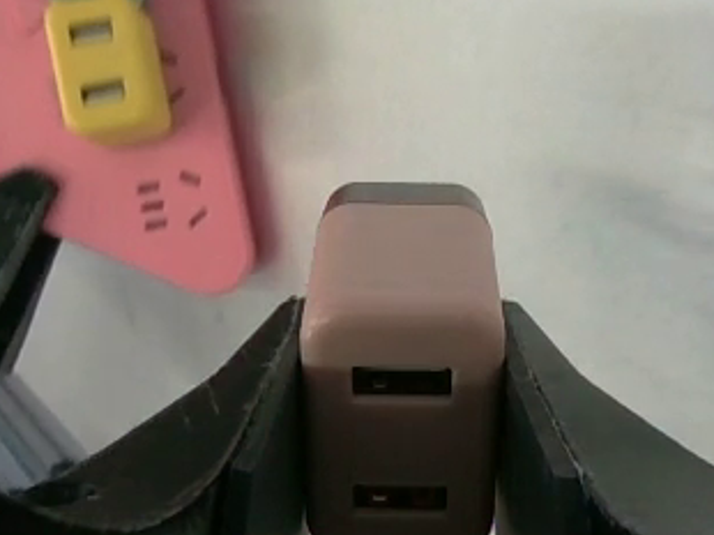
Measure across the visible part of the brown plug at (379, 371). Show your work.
Actual size ~ 2.4 cm
Edge pixels: (302, 371), (500, 371)
Apparent size = 500 - 302 = 198 px
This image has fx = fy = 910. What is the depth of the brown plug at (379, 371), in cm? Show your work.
Depth = focal length * actual size / apparent size = 910 * 2.4 / 198 = 11.0 cm
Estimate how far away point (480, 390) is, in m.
0.10
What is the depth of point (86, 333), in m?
0.50
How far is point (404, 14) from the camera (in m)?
0.25
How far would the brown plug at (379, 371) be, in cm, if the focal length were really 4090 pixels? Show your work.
Depth = focal length * actual size / apparent size = 4090 * 2.4 / 198 = 49.6 cm
